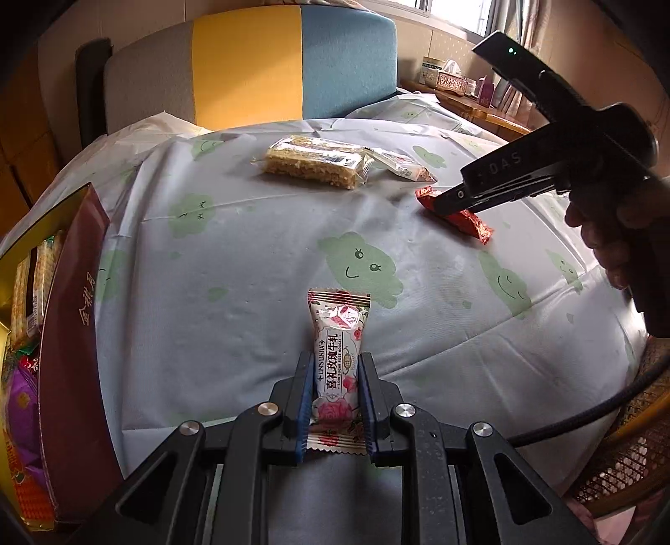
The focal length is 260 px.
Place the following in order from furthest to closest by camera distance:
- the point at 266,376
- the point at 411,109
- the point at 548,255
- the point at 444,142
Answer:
the point at 411,109 > the point at 444,142 > the point at 548,255 > the point at 266,376

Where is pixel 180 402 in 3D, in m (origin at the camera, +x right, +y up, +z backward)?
(-0.076, -0.055, -0.103)

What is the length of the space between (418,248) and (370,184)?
3.78 inches

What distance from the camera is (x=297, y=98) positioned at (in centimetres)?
70.6

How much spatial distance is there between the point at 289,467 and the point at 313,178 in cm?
23.1

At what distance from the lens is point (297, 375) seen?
0.10m

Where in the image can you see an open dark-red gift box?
[63, 319]

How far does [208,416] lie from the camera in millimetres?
102

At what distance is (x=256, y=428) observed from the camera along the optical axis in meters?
0.07

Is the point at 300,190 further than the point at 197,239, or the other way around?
the point at 300,190

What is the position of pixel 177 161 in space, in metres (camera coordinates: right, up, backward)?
(-0.182, 0.153, -0.232)

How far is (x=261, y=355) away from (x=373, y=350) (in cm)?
5.8

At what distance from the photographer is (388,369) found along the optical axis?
0.13 m

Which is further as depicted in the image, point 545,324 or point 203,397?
point 545,324

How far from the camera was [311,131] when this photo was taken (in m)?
0.32

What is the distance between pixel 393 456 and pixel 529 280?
0.678 feet

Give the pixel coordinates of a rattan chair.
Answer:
[628,457]

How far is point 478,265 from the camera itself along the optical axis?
0.18 metres

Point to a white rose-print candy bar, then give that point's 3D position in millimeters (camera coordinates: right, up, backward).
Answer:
(338, 336), at (3, -20, -118)
